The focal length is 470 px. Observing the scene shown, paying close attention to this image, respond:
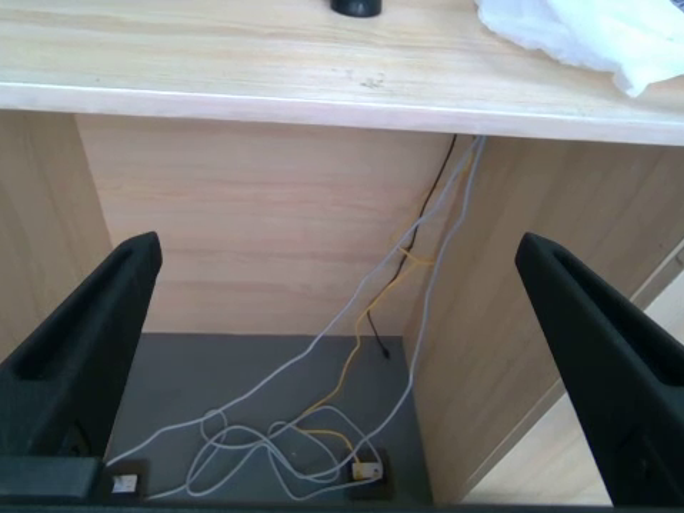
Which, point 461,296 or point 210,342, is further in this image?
point 210,342

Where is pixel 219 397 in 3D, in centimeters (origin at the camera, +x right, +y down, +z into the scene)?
(-31.0, 35.7, 116.6)

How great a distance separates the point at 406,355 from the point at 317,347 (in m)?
0.242

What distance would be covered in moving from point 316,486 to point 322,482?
0.016m

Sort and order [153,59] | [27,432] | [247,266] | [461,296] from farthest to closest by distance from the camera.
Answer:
1. [247,266]
2. [461,296]
3. [153,59]
4. [27,432]

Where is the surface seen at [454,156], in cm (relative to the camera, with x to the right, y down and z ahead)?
(21.8, -19.4, 93.9)

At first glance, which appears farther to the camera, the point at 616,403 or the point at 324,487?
the point at 324,487

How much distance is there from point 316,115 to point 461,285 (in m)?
0.763

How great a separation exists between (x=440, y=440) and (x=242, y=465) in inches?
17.95

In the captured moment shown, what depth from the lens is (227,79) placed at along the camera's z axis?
28.6 centimetres

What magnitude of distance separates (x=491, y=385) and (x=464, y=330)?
0.139 m

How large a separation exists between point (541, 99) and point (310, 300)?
943 millimetres

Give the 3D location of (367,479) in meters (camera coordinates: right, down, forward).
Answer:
(0.058, 0.515, 1.087)

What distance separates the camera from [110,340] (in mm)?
97

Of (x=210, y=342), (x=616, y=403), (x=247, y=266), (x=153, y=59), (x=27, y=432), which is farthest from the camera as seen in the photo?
(x=210, y=342)

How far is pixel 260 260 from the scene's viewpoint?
1.108 m

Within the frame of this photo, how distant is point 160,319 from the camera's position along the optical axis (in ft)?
4.050

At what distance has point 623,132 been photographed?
0.329 meters

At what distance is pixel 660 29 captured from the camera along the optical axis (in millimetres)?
354

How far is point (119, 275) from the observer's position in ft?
0.350

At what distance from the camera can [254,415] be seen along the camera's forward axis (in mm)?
1151

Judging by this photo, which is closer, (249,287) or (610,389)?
(610,389)

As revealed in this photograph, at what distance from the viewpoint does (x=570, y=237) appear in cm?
66.0
